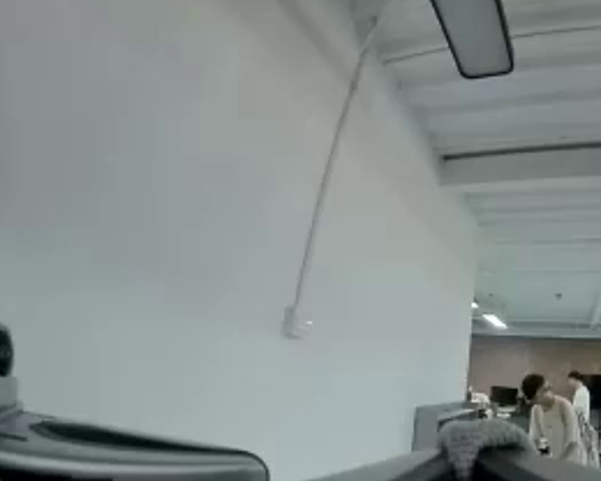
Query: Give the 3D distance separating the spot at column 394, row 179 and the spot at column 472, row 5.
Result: around 0.942 m
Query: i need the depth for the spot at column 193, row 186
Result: around 0.937 m
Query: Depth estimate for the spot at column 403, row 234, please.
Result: around 1.761 m
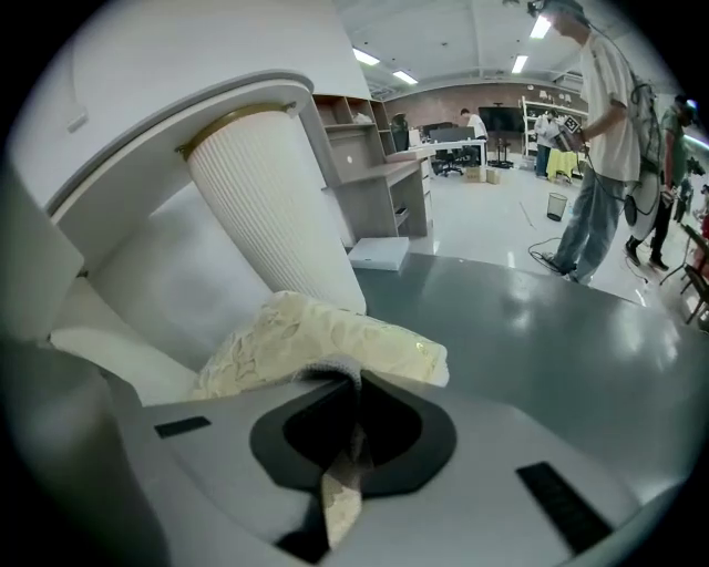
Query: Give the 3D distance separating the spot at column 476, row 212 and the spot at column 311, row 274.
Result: around 2.204 m
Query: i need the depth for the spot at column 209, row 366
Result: around 0.162 m
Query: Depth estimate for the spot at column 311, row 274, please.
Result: around 0.442 m
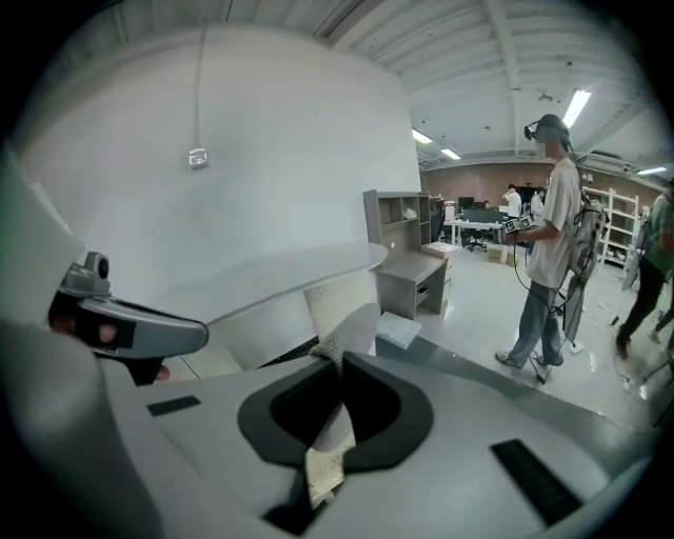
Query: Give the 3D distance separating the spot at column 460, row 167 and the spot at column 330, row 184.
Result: around 5.391 m
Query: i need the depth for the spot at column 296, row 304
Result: around 1.022 m
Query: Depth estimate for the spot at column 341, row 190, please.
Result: around 1.045 m
